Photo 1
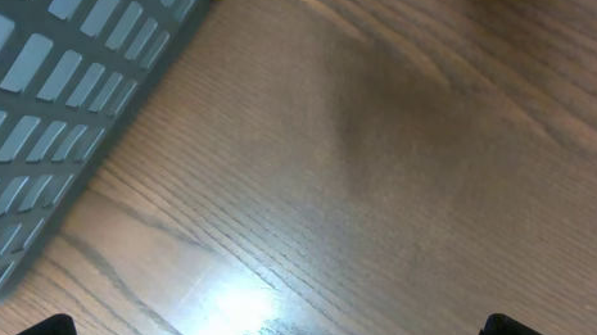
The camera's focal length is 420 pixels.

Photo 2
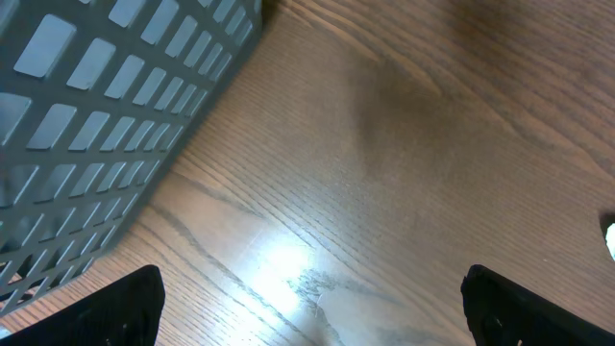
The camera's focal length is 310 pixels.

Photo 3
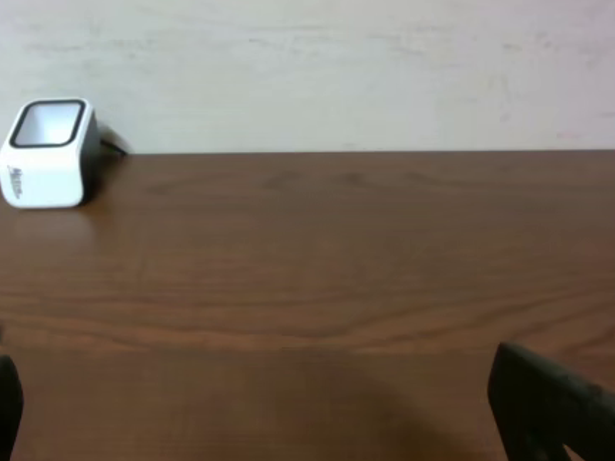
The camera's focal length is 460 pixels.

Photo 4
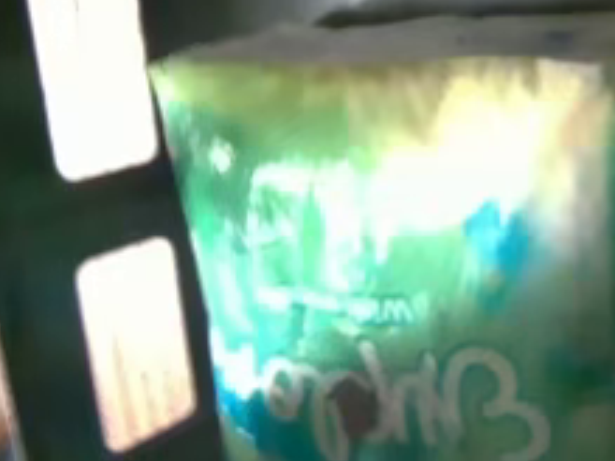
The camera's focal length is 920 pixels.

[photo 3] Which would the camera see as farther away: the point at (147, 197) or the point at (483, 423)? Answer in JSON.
{"estimate": "point at (147, 197)"}
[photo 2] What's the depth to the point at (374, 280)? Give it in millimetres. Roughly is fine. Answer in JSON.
{"estimate_mm": 287}
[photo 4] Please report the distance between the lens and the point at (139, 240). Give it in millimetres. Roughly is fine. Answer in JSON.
{"estimate_mm": 118}
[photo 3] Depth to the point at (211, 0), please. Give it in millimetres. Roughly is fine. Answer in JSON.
{"estimate_mm": 507}
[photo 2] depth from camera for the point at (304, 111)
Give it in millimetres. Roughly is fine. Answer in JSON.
{"estimate_mm": 297}
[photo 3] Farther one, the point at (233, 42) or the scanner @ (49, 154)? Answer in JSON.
{"estimate": "point at (233, 42)"}
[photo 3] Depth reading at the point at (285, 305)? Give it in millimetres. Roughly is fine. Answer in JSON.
{"estimate_mm": 356}
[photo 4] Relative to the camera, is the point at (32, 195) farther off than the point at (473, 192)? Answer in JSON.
{"estimate": true}
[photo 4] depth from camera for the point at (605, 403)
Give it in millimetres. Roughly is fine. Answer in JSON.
{"estimate_mm": 79}
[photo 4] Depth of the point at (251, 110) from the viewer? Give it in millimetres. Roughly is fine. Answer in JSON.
{"estimate_mm": 92}
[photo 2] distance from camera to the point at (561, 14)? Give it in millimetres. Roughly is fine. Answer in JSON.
{"estimate_mm": 264}
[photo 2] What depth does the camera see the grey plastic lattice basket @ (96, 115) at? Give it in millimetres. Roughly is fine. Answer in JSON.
{"estimate_mm": 169}
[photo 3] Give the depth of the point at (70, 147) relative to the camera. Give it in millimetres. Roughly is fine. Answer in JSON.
{"estimate_mm": 446}
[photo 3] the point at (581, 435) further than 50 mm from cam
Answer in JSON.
{"estimate": true}
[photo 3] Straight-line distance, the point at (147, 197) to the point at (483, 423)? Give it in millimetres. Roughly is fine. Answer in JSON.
{"estimate_mm": 381}
